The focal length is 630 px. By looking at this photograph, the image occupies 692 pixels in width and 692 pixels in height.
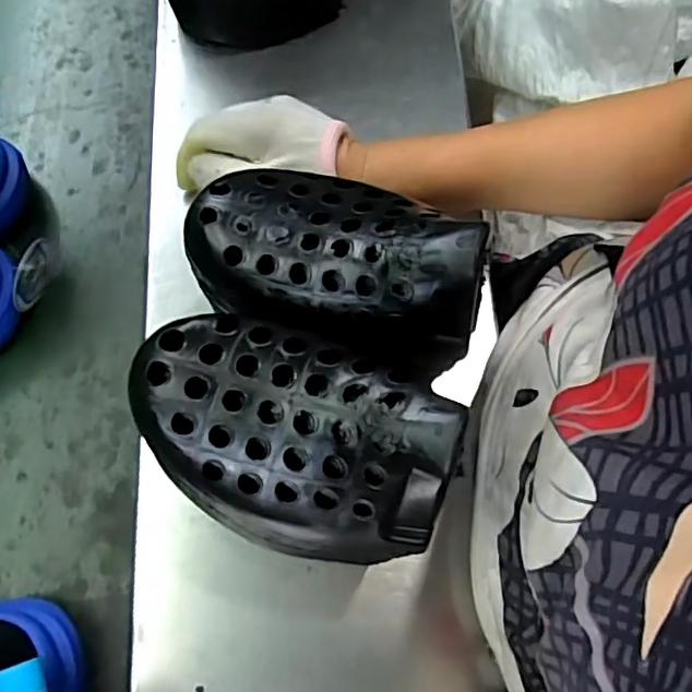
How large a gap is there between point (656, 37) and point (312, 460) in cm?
55.9

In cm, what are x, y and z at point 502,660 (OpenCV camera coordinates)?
(8.6, 17.3, 34.6)

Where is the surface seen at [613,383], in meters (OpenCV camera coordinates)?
(0.118, 0.017, 0.278)

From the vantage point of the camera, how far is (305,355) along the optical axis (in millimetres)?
269

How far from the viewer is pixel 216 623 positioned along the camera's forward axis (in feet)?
1.18

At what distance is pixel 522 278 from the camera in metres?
0.48

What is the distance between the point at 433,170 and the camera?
15.62 inches

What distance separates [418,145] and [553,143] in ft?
0.27

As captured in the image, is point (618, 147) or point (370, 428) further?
point (618, 147)

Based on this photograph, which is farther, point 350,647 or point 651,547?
point 350,647

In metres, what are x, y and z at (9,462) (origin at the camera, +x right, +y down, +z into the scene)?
(-0.213, 0.073, 0.399)

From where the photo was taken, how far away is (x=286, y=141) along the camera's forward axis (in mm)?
397

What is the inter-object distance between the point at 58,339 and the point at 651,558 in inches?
14.70

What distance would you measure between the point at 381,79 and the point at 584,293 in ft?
0.79

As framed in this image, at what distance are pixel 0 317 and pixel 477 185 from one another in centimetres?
31.2

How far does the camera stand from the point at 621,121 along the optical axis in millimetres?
353

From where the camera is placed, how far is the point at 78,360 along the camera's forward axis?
0.42 m

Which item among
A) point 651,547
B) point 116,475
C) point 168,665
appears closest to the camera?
point 651,547

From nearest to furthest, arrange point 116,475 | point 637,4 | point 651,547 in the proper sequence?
point 651,547 < point 116,475 < point 637,4

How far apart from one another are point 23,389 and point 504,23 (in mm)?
557

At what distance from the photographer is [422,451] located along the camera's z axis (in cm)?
23.9

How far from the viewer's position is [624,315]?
26.9 cm

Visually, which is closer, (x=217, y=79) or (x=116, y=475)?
(x=116, y=475)
